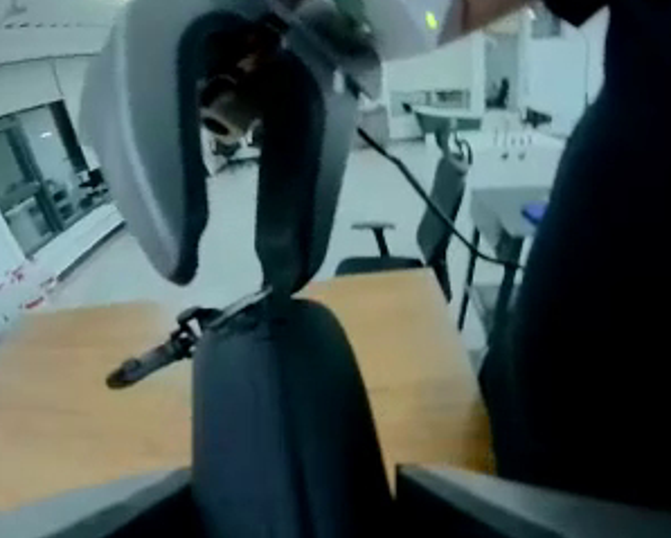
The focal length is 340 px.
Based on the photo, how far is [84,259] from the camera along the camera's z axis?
310.2 cm

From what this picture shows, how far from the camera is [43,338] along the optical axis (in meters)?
0.545

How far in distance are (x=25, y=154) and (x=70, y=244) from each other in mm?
1122

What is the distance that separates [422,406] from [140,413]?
1.186 ft

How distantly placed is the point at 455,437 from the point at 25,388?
68.0cm

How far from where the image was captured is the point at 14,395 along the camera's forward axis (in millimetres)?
415

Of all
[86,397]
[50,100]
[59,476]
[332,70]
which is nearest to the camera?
[332,70]

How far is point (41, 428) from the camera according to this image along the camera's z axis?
1.168ft

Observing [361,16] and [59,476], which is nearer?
[361,16]

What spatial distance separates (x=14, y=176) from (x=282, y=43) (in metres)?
4.147

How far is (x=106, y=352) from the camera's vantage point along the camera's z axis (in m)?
0.494

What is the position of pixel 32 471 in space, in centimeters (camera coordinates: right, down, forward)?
(-39.7, 26.5, 29.6)

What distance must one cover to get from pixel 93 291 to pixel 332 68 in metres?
3.261

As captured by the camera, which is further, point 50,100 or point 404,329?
point 50,100

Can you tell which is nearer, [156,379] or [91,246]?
[156,379]

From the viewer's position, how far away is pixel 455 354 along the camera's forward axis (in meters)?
0.423

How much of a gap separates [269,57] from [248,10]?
2.0 cm

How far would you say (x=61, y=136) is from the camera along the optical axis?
3.125 m

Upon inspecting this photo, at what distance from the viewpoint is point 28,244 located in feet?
8.762

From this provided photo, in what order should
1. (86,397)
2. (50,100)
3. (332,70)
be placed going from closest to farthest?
(332,70)
(86,397)
(50,100)

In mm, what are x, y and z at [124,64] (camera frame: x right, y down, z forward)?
(-49, -51, 67)

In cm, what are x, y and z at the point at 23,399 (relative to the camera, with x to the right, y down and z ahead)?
(-52.5, 21.4, 40.6)

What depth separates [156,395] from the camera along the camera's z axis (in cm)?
40.8
